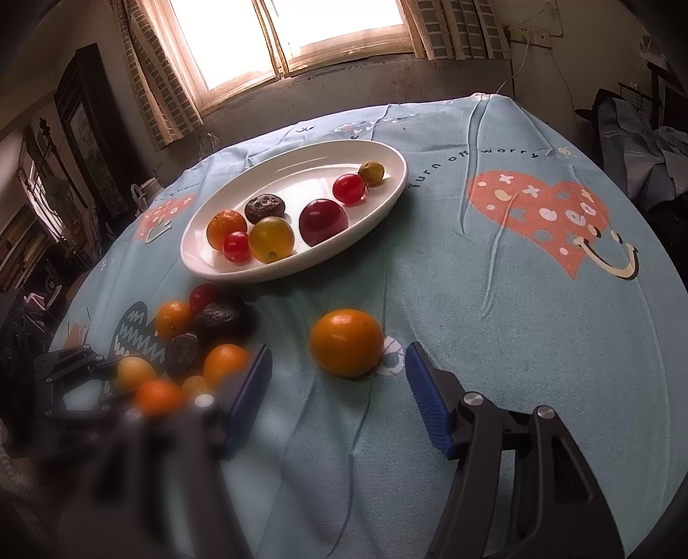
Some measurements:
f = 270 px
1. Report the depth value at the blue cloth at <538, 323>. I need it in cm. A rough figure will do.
12 centimeters
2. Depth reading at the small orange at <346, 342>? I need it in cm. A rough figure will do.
13 centimeters
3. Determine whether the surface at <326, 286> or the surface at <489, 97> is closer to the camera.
The surface at <326, 286>
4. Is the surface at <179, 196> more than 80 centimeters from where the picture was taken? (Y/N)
N
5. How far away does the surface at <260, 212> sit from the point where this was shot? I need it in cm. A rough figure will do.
26 centimeters
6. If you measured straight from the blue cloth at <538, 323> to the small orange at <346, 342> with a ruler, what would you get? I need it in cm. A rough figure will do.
11 centimeters
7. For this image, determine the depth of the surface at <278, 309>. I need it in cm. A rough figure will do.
19 centimeters
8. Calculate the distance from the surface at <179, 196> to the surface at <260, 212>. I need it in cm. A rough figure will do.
34 centimeters
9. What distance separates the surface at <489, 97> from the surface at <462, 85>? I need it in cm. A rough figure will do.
51 centimeters
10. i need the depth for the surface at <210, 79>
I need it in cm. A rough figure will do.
91 centimeters
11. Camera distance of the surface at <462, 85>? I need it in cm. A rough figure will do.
73 centimeters
